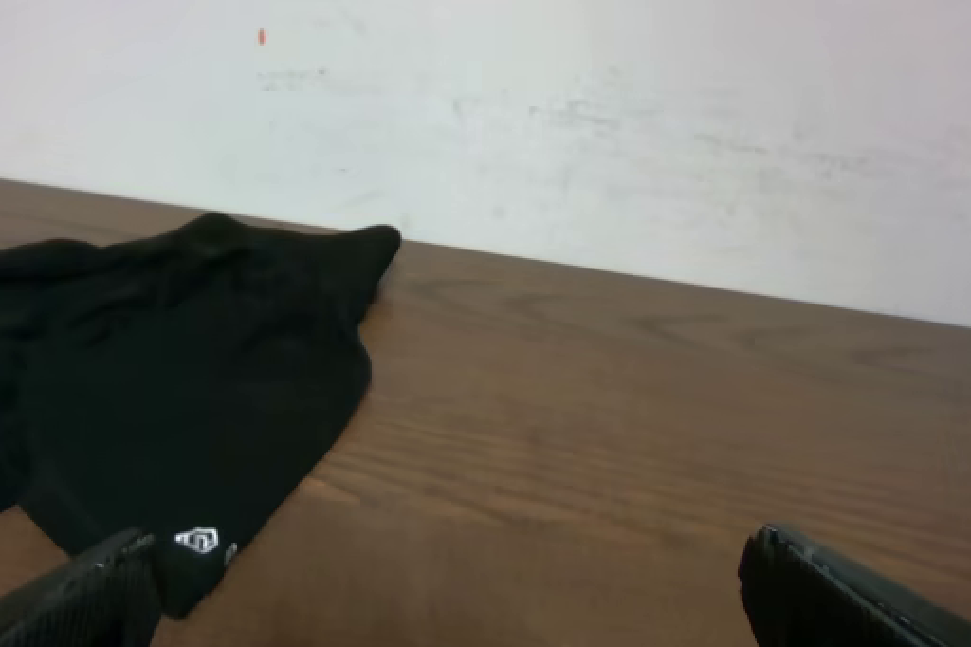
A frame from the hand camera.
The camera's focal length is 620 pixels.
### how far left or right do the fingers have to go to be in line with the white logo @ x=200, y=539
left 11.4 cm

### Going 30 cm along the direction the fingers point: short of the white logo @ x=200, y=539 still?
no

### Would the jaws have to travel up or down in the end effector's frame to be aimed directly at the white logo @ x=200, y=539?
down

